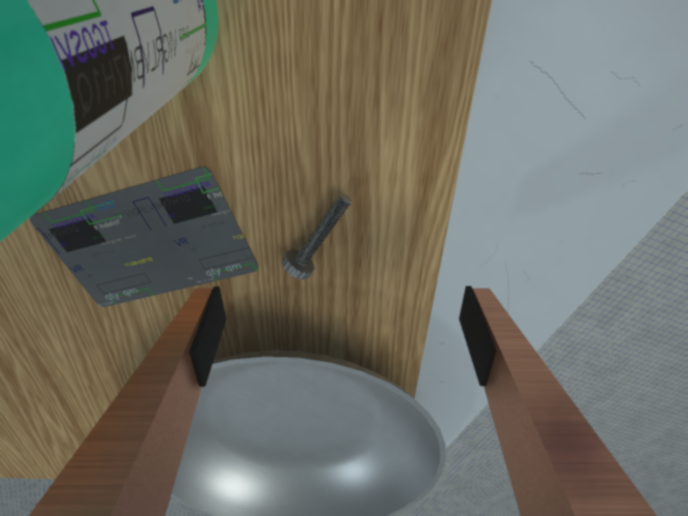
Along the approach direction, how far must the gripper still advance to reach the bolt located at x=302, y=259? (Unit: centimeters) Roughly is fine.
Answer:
3 cm.
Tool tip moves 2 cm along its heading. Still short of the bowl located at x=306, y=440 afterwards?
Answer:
Yes.
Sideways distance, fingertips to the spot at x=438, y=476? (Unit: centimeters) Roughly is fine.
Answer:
Right 5 cm.
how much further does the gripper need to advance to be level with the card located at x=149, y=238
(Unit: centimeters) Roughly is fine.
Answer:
4 cm.
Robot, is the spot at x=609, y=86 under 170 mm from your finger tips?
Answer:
Yes.
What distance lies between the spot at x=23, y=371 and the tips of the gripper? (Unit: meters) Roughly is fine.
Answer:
0.21 m.
